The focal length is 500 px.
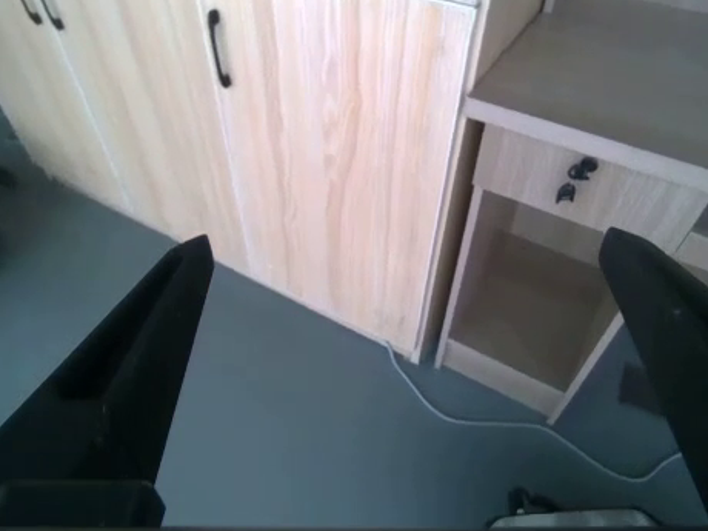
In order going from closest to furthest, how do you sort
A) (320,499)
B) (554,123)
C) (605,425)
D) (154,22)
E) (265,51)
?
(554,123)
(265,51)
(154,22)
(320,499)
(605,425)

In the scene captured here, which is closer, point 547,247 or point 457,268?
point 457,268

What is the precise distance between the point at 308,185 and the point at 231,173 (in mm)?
189

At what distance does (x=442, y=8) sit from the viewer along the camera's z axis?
61.3cm

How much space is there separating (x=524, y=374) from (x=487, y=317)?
14.6cm

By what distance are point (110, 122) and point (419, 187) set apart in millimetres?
740

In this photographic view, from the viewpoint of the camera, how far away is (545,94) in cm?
68.1

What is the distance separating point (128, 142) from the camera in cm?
113.3

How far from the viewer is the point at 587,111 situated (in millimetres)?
655

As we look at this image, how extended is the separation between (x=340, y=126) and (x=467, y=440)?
2.260ft

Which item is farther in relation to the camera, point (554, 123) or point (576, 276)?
point (576, 276)

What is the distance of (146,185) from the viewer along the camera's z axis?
3.984ft

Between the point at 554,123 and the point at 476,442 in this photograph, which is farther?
the point at 476,442

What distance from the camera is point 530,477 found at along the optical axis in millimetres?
1011

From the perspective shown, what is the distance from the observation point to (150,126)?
1056mm

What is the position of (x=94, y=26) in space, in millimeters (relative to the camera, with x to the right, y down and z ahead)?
(-482, -443, 944)

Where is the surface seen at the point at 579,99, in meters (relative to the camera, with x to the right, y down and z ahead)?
(0.298, -0.220, 0.674)

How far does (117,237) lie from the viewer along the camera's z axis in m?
1.369

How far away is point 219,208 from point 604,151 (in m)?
0.783

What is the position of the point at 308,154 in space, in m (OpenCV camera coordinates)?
(-0.079, -0.189, 0.877)

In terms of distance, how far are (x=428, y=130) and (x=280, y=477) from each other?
2.372ft

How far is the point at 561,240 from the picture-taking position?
120.7cm

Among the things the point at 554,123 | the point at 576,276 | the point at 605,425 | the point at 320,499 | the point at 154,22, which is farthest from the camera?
the point at 576,276
